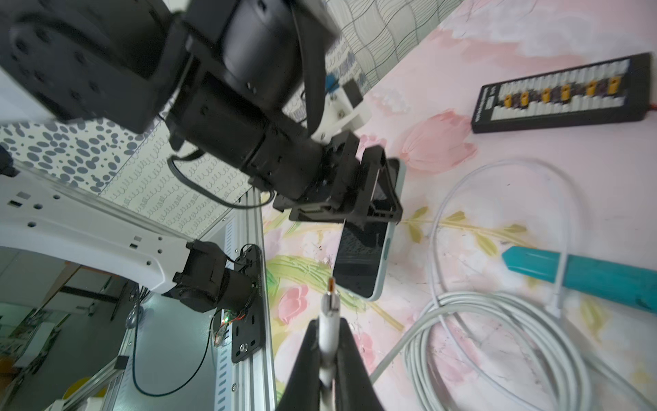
The spot at pixel [170, 347] and the spot at pixel [271, 37]: which one is nearer to the camera? The spot at pixel [271, 37]
The spot at pixel [329, 377] is it farther from camera than the phone? Return a boolean. If it isn't there, say "N/A". False
